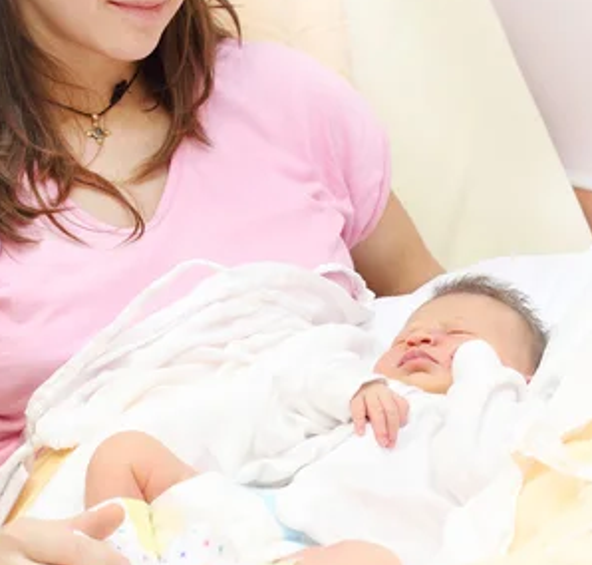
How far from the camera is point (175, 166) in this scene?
1.39 meters

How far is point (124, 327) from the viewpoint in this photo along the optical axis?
50.4 inches

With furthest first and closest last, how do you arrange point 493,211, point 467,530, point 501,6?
1. point 501,6
2. point 493,211
3. point 467,530

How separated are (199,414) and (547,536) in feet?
1.01

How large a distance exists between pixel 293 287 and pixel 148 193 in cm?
15

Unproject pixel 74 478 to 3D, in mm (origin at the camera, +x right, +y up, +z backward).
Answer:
(-161, -142, -1191)

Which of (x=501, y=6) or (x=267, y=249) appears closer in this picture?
(x=267, y=249)

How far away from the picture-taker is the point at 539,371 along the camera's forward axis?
1242 millimetres

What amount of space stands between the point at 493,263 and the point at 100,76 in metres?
0.40

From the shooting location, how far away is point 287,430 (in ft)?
3.91

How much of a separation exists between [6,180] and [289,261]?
10.1 inches

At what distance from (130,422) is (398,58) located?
70 cm

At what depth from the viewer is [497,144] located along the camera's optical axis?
1774 millimetres

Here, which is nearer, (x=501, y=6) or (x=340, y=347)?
(x=340, y=347)

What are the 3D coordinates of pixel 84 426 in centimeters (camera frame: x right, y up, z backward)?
(-16, -11, -123)

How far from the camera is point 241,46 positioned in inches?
60.1

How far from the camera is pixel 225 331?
1293 mm

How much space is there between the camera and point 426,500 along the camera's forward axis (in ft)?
3.72

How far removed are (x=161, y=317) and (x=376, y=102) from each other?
0.55 meters

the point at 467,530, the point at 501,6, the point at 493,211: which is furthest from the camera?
the point at 501,6

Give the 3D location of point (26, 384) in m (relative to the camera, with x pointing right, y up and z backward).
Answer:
(-0.21, -0.08, -1.28)

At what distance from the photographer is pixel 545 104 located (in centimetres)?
205
